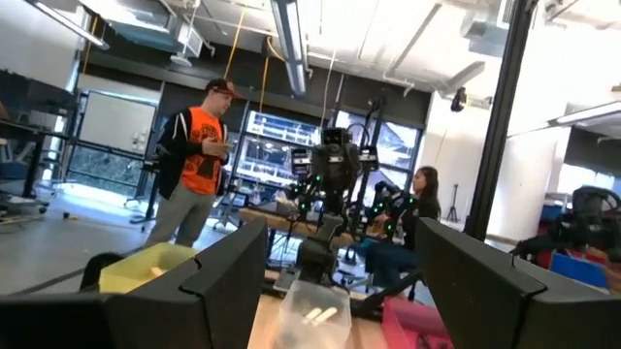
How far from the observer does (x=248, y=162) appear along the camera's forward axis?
15.640 ft

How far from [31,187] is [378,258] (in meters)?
4.009

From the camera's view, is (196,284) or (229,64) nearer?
(196,284)

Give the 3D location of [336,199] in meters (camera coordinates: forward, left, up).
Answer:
(0.731, -0.052, -0.050)

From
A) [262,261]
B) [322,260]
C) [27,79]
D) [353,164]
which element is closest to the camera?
[262,261]

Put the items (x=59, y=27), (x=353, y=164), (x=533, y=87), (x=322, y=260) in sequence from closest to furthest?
(x=353, y=164), (x=322, y=260), (x=533, y=87), (x=59, y=27)

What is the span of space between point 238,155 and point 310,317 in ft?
14.158

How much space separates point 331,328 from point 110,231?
3.830 meters

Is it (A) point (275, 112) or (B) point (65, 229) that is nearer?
(B) point (65, 229)

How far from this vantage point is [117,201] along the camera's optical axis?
465.7cm

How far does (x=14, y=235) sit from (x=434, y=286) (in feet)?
12.880

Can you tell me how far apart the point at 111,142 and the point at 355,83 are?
3881 mm

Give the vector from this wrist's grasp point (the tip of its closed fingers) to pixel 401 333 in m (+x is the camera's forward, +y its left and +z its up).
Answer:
(0.460, -0.149, -0.266)

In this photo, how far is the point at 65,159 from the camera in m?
4.584

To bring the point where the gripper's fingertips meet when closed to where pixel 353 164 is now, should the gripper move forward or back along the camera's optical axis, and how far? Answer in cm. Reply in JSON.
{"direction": "forward", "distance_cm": 53.4}

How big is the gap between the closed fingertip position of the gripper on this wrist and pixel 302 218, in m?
2.102

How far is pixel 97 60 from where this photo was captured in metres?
4.811

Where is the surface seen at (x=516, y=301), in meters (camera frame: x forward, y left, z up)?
(0.061, -0.040, -0.024)

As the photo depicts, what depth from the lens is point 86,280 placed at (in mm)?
639

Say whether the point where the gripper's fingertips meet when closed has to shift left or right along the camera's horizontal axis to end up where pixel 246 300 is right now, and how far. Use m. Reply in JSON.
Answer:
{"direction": "left", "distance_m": 0.028}

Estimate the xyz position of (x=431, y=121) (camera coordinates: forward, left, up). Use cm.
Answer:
(453.9, -170.1, 80.9)

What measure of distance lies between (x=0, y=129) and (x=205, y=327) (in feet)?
13.797

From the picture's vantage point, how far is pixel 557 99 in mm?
3553

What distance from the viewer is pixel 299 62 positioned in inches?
157.92

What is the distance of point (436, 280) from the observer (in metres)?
0.093

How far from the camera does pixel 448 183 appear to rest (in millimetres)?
4269

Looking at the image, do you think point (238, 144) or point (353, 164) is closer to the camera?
point (353, 164)
